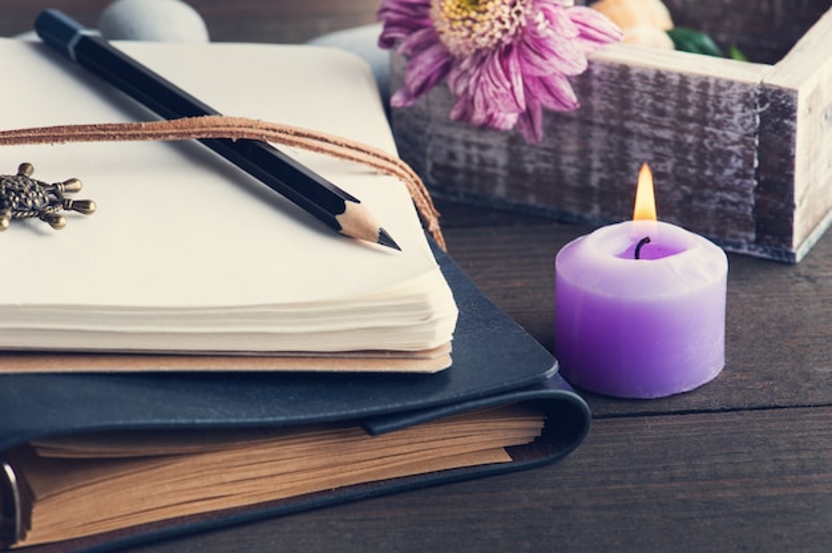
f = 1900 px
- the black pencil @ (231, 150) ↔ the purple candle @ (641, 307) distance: 9.8 centimeters
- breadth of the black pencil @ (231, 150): 0.7 centimeters
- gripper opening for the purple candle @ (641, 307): 4.8 centimeters
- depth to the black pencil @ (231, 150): 42.3 centimeters
